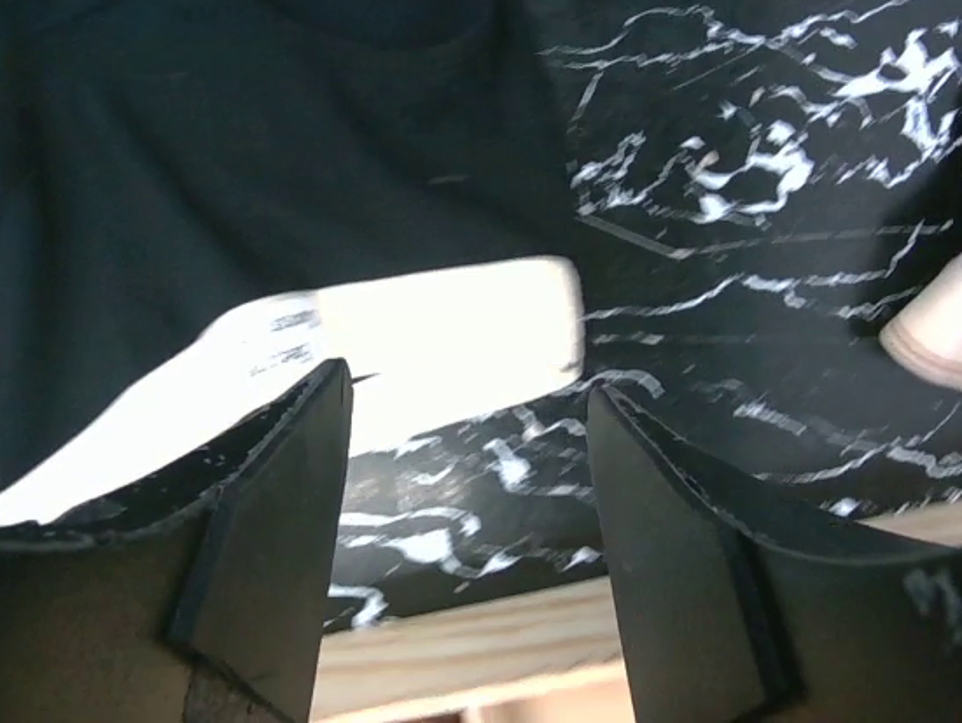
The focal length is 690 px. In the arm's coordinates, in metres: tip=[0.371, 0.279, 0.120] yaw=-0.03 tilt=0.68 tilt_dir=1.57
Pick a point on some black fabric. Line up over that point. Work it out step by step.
Black fabric: pixel (154, 144)
Going straight down, the gripper lands at: (472, 306)
Error right in the image: about -0.116 m
Error up in the image: about 0.062 m
Image right, in the arm's axes = (cos(yaw), sin(yaw)) = (cos(-0.03), sin(-0.03)) = (1.000, -0.030)
Image up, in the arm's axes = (-sin(yaw), cos(yaw)) = (0.030, 1.000)
Move = error right * image right + error up * image up = -0.116 * (1.000, -0.030) + 0.062 * (0.030, 1.000) = (-0.114, 0.065) m
Goal = tip + move = (0.371, 0.279) + (-0.114, 0.065) = (0.257, 0.344) m
Distance to move = sqrt((-0.114)^2 + 0.065^2) = 0.131 m
Already lined up (within 0.02 m)? 0.131 >= 0.02, so no
